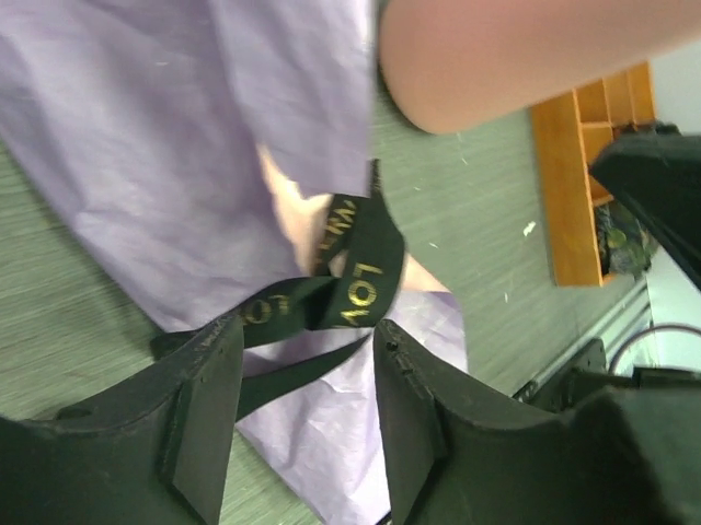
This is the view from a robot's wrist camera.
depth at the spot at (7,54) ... 16.0 cm.
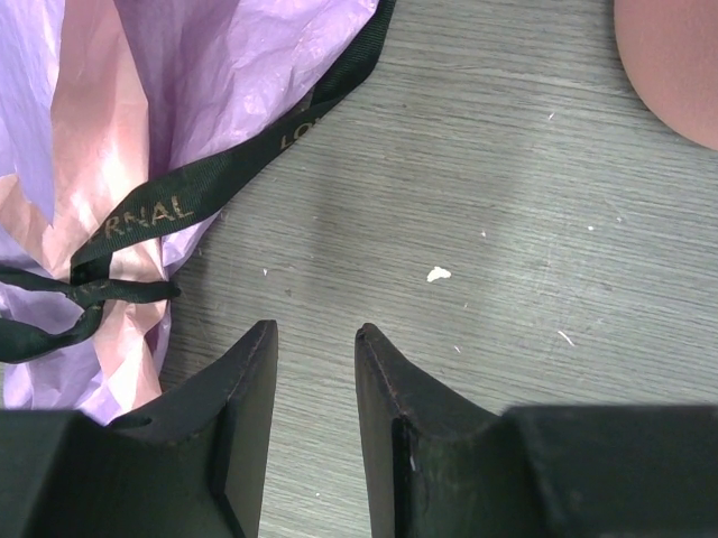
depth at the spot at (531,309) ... 22.7 cm.
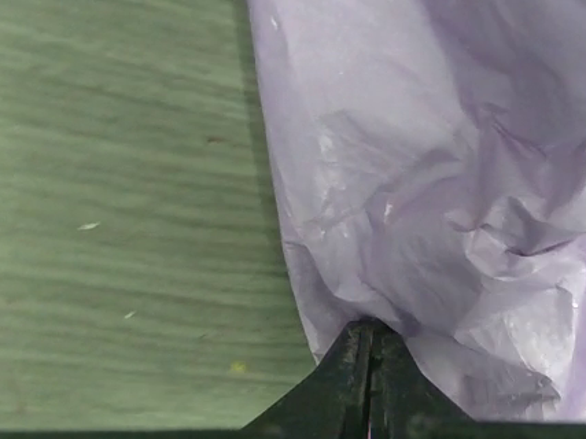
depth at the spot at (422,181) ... 13.2 cm.
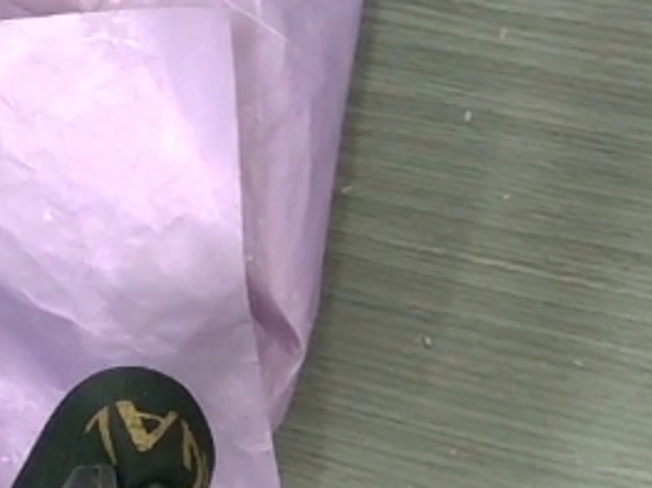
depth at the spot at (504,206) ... 34.5 cm.
